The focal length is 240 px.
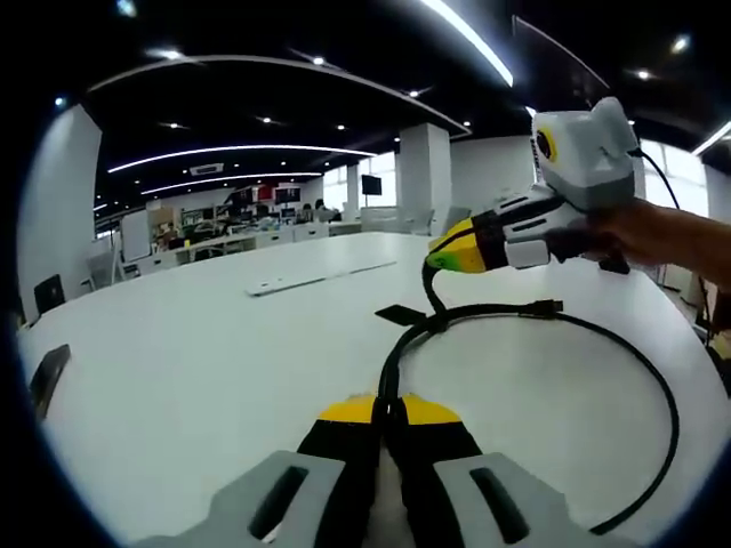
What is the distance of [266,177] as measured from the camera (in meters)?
5.620

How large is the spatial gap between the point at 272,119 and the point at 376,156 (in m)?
2.893

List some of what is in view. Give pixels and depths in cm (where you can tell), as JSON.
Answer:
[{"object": "black charging cable", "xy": [490, 307]}, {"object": "phone", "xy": [46, 383]}, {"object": "white desk", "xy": [207, 365], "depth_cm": 14.9}, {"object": "flat white strip", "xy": [320, 274], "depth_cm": 40.9}]

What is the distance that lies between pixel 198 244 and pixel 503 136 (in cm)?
539.8

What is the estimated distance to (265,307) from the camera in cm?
27.2

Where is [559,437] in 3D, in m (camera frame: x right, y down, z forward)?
(0.093, 0.082, 0.081)

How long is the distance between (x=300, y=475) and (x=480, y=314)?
22.4 centimetres

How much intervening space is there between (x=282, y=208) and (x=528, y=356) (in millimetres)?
5445

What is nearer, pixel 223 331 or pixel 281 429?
pixel 281 429

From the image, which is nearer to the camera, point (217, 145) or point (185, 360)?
point (185, 360)

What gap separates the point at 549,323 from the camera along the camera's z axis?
20.3 centimetres

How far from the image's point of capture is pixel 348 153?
5289 millimetres

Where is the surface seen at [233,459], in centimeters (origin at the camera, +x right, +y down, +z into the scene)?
(-7.4, 8.8, 7.7)

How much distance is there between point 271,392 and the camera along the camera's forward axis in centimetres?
13.3

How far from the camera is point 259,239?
1.981 meters

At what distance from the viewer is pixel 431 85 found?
8.528 ft

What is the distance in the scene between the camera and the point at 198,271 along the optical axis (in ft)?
1.628

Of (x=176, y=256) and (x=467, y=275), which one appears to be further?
(x=176, y=256)
